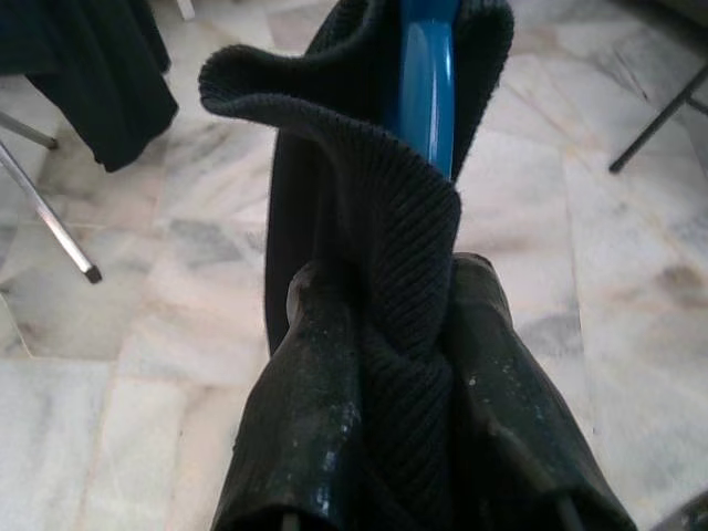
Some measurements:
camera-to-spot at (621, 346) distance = 805 mm
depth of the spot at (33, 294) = 867 mm
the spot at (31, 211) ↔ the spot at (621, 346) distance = 1242 mm
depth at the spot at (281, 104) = 65 mm
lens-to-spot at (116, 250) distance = 914 mm
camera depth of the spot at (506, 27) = 78 mm
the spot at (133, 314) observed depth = 839 mm
